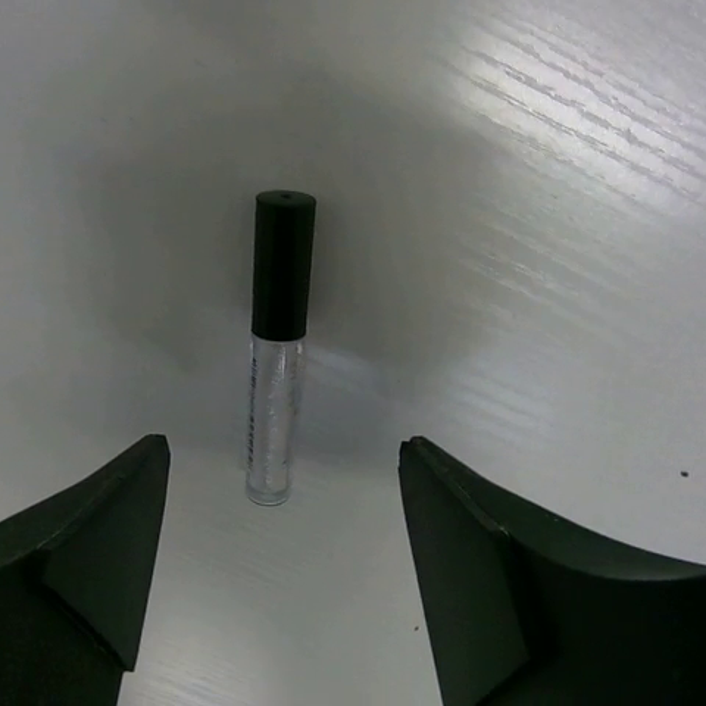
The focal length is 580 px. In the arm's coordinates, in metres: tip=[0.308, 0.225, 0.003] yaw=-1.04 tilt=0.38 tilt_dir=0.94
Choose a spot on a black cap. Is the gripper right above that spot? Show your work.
Black cap: pixel (283, 268)
Spot straight below the gripper: (288, 420)
Gap right in the image ≈ -0.001 m
Gap up in the image ≈ 0.044 m
Image right, in the arm's axes = (cos(yaw), sin(yaw)) = (cos(-1.04), sin(-1.04)) = (0.506, -0.862)
Image up, in the arm's axes = (-sin(yaw), cos(yaw)) = (0.862, 0.506)
Move = gap right × image right + gap up × image up = -0.001 × (0.506, -0.862) + 0.044 × (0.862, 0.506) = (0.037, 0.023) m
Target = tip + move = (0.308, 0.225) + (0.037, 0.023) = (0.345, 0.248) m
Distance to move = √(0.037² + 0.023²) = 0.044 m
Lined up (within 0.02 m)? 0.044 ≥ 0.02, so no
